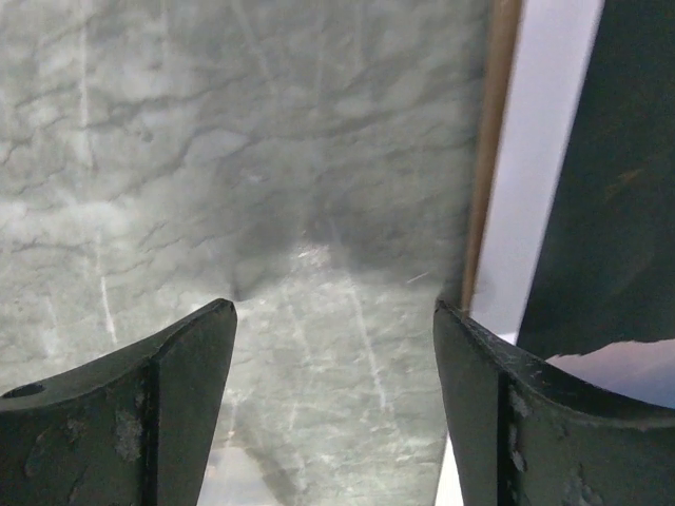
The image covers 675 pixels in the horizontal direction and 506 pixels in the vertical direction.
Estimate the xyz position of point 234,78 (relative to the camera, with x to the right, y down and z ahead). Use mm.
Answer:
(-27, -46, 122)

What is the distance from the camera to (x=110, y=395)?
0.245ft

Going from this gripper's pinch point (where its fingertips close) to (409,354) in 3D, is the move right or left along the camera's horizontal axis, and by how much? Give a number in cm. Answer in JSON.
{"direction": "right", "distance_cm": 2.7}

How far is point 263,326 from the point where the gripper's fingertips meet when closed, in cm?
3.0

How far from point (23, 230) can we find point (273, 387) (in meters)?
0.104

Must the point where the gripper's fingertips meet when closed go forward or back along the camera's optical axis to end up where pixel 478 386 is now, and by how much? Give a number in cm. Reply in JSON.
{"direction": "back", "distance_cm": 5.3}

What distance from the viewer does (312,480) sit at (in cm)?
20.6

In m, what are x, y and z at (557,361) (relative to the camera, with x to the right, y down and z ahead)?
(0.076, 0.037, 0.154)

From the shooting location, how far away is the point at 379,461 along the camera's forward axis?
193 millimetres

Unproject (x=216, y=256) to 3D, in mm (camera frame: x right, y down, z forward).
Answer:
(-40, 1, 151)

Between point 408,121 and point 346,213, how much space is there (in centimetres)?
3.3

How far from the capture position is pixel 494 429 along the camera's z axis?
0.282 feet

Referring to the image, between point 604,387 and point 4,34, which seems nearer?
point 4,34

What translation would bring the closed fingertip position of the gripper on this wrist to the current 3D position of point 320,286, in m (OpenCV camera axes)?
(-0.004, -0.007, 0.002)

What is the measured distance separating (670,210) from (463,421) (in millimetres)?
83

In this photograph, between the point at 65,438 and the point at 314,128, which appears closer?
the point at 65,438

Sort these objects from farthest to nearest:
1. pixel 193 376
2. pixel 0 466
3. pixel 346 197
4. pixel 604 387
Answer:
pixel 604 387 > pixel 346 197 > pixel 193 376 > pixel 0 466

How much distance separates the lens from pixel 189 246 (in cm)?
15.0

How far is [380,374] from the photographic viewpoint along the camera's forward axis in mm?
168

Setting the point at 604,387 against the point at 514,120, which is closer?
the point at 514,120

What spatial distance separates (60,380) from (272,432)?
0.122 m

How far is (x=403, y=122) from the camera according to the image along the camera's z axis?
12.2 cm

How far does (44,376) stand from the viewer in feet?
0.630

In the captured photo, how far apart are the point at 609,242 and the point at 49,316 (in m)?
0.195

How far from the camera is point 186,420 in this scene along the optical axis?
0.348ft

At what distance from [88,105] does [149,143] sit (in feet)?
0.063

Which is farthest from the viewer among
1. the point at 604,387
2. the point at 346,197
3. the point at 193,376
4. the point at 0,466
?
the point at 604,387
